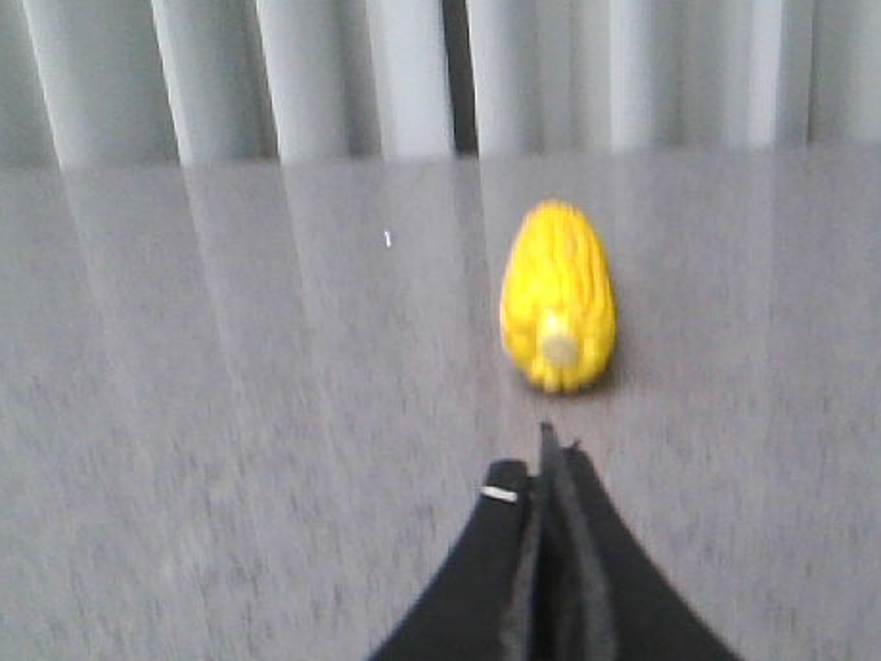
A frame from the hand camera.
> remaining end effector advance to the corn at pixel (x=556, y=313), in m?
0.257 meters
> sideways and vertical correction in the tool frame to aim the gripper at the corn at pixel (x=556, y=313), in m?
0.007 meters to the right, 0.080 meters down
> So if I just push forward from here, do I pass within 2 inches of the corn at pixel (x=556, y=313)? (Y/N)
N
